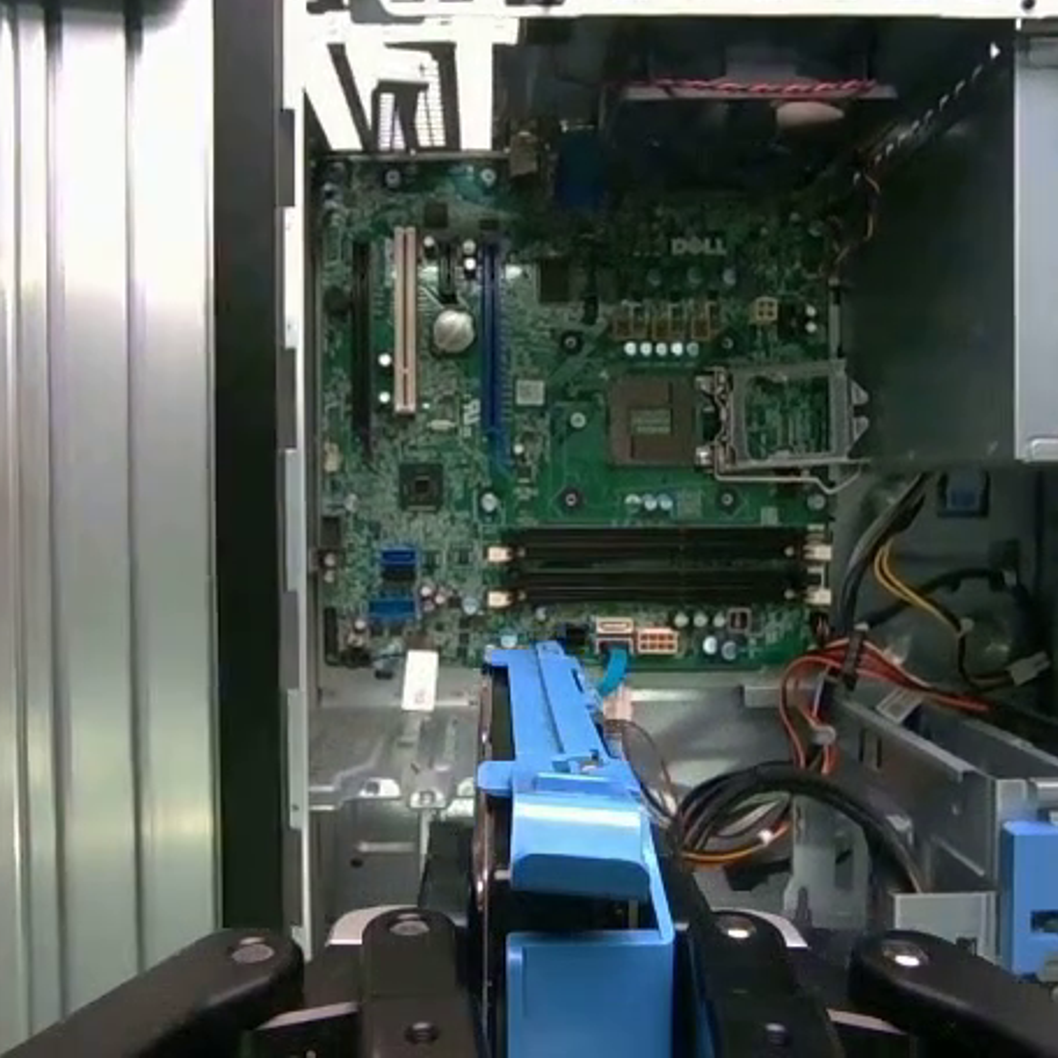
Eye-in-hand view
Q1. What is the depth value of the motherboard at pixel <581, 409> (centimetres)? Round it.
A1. About 44 cm

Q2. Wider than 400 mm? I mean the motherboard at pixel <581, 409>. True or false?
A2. False

